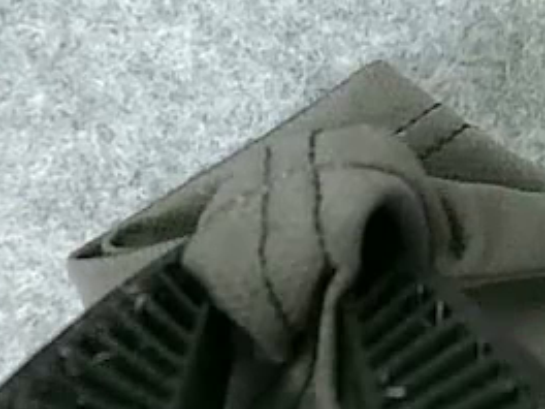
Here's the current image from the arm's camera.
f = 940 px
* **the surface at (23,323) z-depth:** 0.186 meters
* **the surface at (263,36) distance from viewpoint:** 0.177 meters
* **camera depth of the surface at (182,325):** 0.111 meters
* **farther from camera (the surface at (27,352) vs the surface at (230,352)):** The surface at (27,352)
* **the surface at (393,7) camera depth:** 0.175 meters
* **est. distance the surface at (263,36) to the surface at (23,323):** 0.071 meters
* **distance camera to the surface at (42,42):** 0.181 meters
